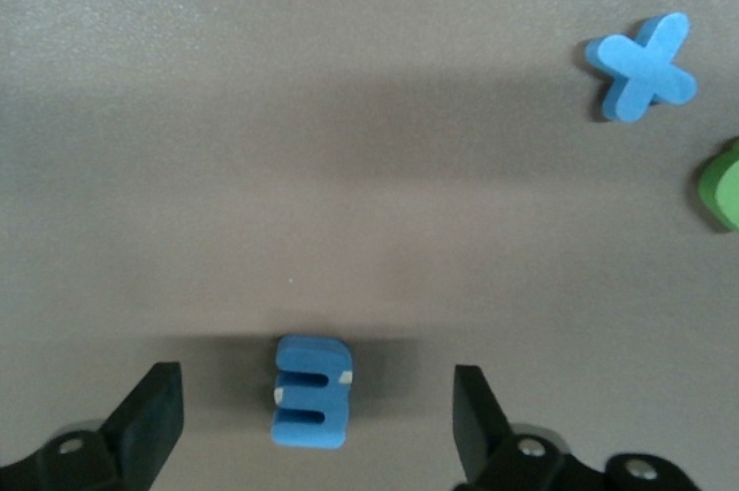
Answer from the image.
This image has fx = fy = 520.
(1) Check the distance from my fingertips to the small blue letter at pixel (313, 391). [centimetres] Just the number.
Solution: 0.3
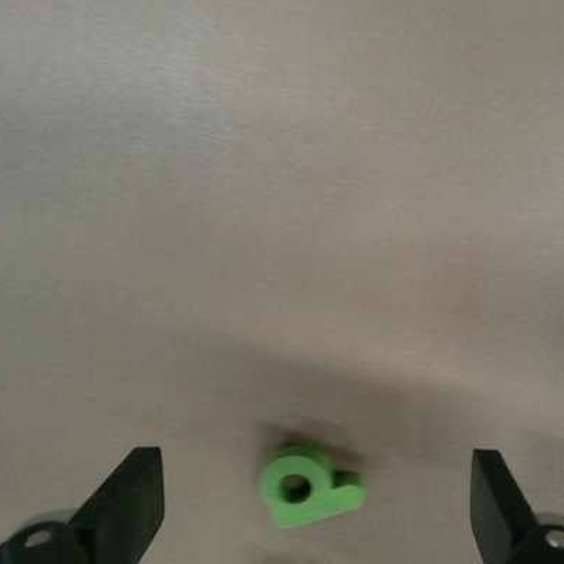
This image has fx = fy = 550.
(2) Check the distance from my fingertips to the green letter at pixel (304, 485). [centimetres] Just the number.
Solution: 2.5
